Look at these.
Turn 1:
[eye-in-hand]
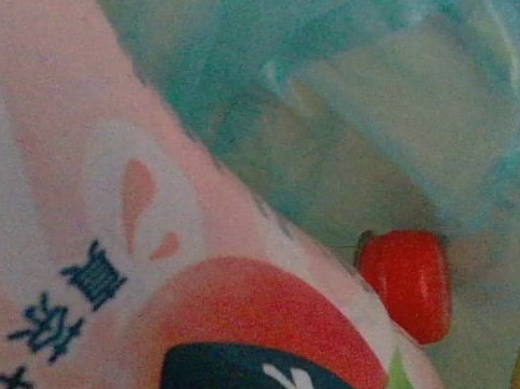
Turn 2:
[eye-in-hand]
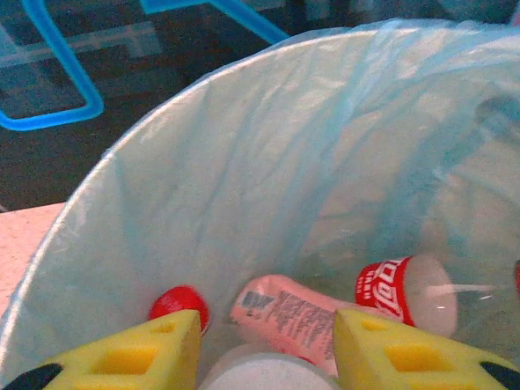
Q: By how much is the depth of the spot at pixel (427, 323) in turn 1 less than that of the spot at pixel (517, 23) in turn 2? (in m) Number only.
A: 0.240
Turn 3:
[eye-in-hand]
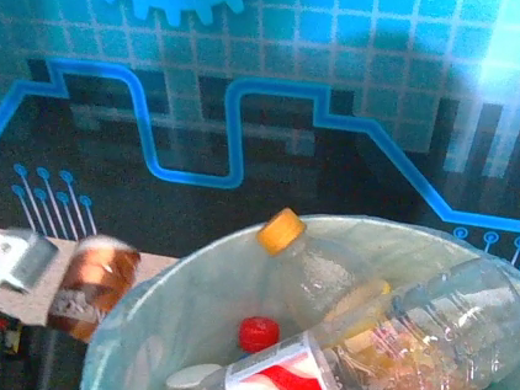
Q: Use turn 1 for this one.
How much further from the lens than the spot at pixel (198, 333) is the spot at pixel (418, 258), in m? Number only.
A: 0.059
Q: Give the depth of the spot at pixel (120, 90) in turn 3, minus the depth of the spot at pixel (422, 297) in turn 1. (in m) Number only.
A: 0.469
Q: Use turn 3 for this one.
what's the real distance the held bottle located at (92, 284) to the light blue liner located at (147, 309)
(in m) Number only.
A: 0.137
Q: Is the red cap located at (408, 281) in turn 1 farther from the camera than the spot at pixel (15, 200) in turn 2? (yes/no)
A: No
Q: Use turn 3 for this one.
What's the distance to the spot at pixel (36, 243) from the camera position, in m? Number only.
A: 0.360
